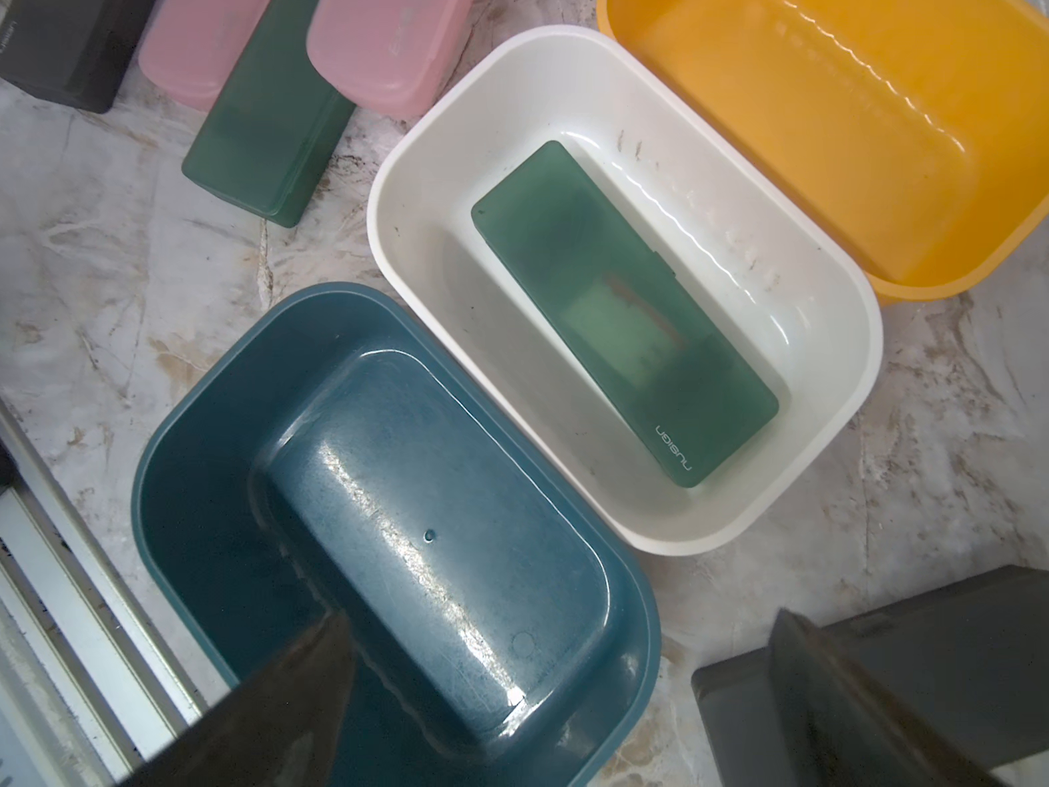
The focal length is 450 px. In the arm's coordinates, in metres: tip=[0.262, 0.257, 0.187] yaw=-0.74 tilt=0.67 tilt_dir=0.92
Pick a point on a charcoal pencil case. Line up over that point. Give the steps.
Charcoal pencil case: at (969, 645)
Spot straight below the gripper: (583, 540)
Gap right in the image ≈ 0.192 m
Gap up in the image ≈ -0.043 m
Image right, in the arm's axes = (cos(yaw), sin(yaw)) = (cos(-0.74), sin(-0.74)) = (0.738, -0.674)
Image up, in the arm's axes = (-sin(yaw), cos(yaw)) = (0.674, 0.738)
Move = gap right × image right + gap up × image up = 0.192 × (0.738, -0.674) + (-0.043) × (0.674, 0.738) = (0.113, -0.161) m
Target = tip + move = (0.262, 0.257) + (0.113, -0.161) = (0.375, 0.096) m
Length of the move = √(0.113² + (-0.161)²) = 0.197 m
Lined up to begin with (within 0.02 m)? 0.197 ≥ 0.02, so no
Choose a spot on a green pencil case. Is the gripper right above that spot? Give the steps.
Green pencil case: at (622, 311)
Spot straight below the gripper: (583, 540)
Gap right in the image ≈ 0.023 m
Gap up in the image ≈ 0.119 m
Image right, in the arm's axes = (cos(yaw), sin(yaw)) = (cos(-0.74), sin(-0.74)) = (0.738, -0.674)
Image up, in the arm's axes = (-sin(yaw), cos(yaw)) = (0.674, 0.738)
Move = gap right × image right + gap up × image up = 0.023 × (0.738, -0.674) + 0.119 × (0.674, 0.738) = (0.097, 0.072) m
Target = tip + move = (0.262, 0.257) + (0.097, 0.072) = (0.359, 0.329) m
Length of the move = √(0.097² + 0.072²) = 0.121 m
Lined up (within 0.02 m)? 0.121 ≥ 0.02, so no
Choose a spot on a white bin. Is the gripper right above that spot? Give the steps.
White bin: at (826, 348)
Spot straight below the gripper: (583, 540)
Gap right in the image ≈ 0.125 m
Gap up in the image ≈ 0.094 m
Image right, in the arm's axes = (cos(yaw), sin(yaw)) = (cos(-0.74), sin(-0.74)) = (0.738, -0.674)
Image up, in the arm's axes = (-sin(yaw), cos(yaw)) = (0.674, 0.738)
Move = gap right × image right + gap up × image up = 0.125 × (0.738, -0.674) + 0.094 × (0.674, 0.738) = (0.156, -0.015) m
Target = tip + move = (0.262, 0.257) + (0.156, -0.015) = (0.418, 0.242) m
Length of the move = √(0.156² + (-0.015)²) = 0.157 m
Lined up (within 0.02 m)? 0.157 ≥ 0.02, so no
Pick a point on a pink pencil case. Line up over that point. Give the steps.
Pink pencil case: at (389, 47)
Spot straight below the gripper: (583, 540)
Gap right in the image ≈ -0.111 m
Gap up in the image ≈ 0.260 m
Image right, in the arm's axes = (cos(yaw), sin(yaw)) = (cos(-0.74), sin(-0.74)) = (0.738, -0.674)
Image up, in the arm's axes = (-sin(yaw), cos(yaw)) = (0.674, 0.738)
Move = gap right × image right + gap up × image up = -0.111 × (0.738, -0.674) + 0.260 × (0.674, 0.738) = (0.093, 0.267) m
Target = tip + move = (0.262, 0.257) + (0.093, 0.267) = (0.355, 0.524) m
Length of the move = √(0.093² + 0.267²) = 0.283 m
Lined up to begin with (within 0.02 m)? 0.283 ≥ 0.02, so no
